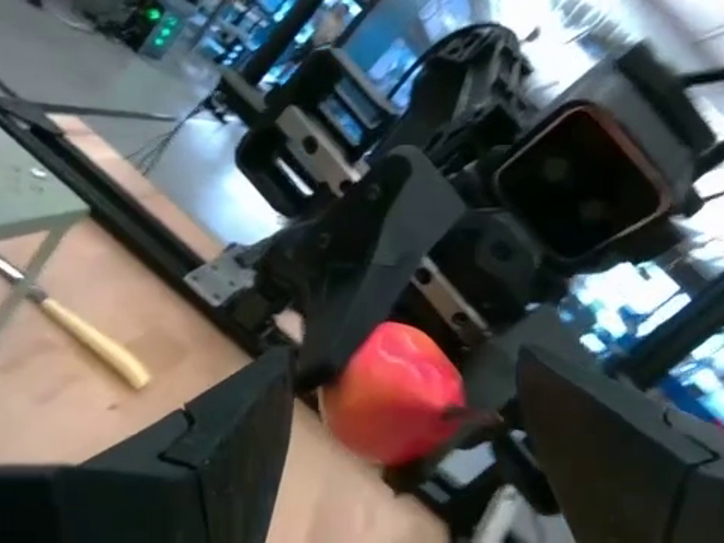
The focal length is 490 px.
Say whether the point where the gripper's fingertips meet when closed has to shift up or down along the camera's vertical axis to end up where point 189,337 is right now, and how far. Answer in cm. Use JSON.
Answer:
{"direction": "down", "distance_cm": 5.0}

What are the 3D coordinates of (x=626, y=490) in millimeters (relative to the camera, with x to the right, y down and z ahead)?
(38, 31, 69)

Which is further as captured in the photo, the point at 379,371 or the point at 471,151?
the point at 471,151

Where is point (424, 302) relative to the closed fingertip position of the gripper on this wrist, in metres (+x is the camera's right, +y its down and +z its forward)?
(0.014, -0.008, 0.075)

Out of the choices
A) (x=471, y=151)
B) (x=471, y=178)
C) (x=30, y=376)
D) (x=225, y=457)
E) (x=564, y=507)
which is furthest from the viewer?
(x=30, y=376)

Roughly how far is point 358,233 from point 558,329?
71 millimetres

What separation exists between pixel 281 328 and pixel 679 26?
15.709ft

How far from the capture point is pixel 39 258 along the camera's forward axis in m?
0.291

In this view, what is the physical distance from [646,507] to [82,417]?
39.2 cm

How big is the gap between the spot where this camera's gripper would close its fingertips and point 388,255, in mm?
35

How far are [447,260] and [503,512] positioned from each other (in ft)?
1.648

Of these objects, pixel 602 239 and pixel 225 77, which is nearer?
pixel 602 239

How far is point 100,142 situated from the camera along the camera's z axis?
70.2cm

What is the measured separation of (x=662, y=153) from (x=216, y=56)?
5227mm

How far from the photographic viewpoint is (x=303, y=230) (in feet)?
0.633

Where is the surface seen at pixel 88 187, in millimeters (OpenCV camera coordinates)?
(-321, -98, 567)

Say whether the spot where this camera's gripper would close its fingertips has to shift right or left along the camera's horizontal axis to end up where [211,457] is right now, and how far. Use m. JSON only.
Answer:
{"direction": "left", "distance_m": 0.028}

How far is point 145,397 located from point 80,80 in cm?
332.2

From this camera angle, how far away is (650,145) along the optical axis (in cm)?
15.7

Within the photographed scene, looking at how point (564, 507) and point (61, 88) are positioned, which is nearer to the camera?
point (564, 507)

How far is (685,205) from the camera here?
0.161 metres

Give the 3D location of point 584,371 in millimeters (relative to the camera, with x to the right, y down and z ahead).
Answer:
(41, 18, 90)

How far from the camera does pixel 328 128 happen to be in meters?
0.179

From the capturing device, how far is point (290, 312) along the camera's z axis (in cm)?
64.9

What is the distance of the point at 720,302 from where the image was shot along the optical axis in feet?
1.601

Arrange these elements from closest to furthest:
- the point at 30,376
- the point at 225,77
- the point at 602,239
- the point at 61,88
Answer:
the point at 602,239 < the point at 30,376 < the point at 225,77 < the point at 61,88

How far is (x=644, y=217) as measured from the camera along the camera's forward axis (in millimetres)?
162
